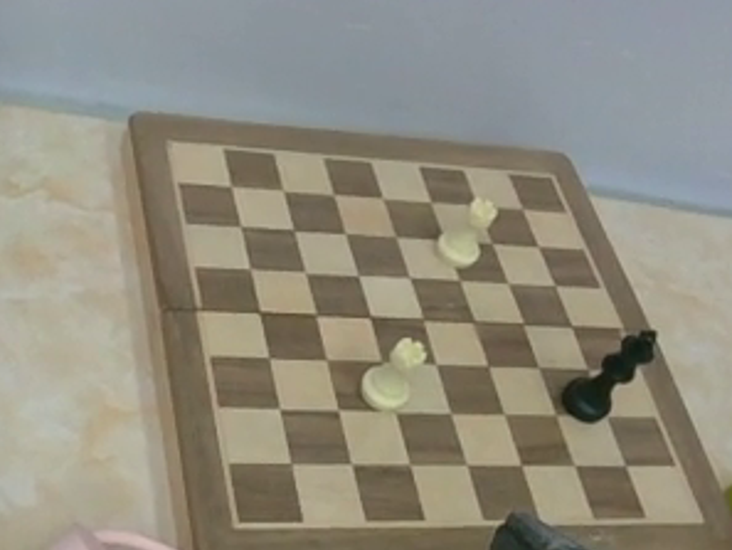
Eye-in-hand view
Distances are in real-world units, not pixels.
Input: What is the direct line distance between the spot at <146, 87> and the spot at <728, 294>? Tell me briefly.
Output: ~395 millimeters
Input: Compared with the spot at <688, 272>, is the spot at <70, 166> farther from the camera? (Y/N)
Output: N
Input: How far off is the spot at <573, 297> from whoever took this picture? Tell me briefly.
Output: About 642 millimeters from the camera.
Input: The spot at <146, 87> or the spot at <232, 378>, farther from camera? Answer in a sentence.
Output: That's the spot at <146, 87>.
